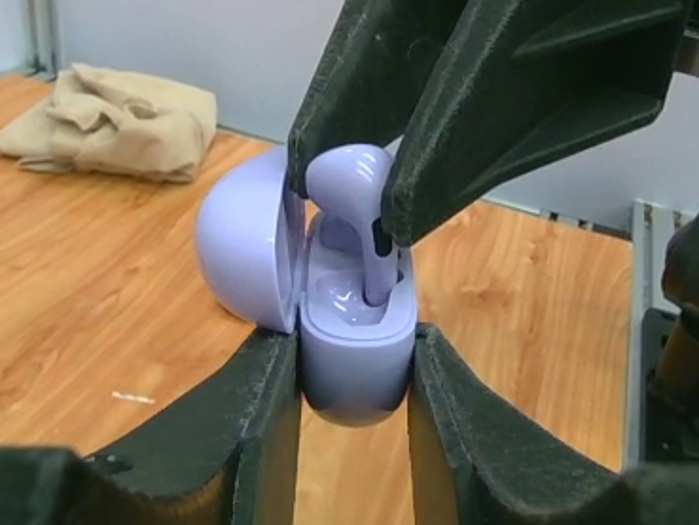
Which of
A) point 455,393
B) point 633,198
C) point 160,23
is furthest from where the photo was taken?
point 160,23

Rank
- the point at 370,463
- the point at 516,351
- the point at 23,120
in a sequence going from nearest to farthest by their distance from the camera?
the point at 370,463 < the point at 516,351 < the point at 23,120

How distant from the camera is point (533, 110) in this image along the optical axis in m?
0.139

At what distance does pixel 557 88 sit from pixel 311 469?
0.329 m

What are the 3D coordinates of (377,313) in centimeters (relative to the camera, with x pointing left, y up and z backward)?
(-0.5, -0.9, -12.8)

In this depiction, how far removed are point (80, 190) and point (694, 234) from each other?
495 millimetres

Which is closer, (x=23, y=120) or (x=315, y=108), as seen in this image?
(x=315, y=108)

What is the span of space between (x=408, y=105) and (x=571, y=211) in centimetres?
69.4

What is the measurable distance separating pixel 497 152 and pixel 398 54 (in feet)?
0.087

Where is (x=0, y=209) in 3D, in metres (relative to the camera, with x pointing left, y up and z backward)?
(0.287, 0.044, -0.610)

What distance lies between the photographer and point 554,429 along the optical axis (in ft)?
1.574

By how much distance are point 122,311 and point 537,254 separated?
1.173 feet

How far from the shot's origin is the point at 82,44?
2.981 feet

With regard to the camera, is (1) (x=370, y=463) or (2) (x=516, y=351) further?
(2) (x=516, y=351)

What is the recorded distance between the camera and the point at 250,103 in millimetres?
870

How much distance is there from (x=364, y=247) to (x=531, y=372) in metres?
0.422

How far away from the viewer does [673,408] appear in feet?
1.602

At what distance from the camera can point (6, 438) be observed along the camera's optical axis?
41.9 cm

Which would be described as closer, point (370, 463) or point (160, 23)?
point (370, 463)

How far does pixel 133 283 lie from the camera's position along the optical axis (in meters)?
0.551

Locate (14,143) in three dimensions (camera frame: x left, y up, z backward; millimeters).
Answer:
(306, 109, -674)

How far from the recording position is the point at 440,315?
0.567 meters

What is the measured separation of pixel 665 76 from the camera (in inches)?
6.02
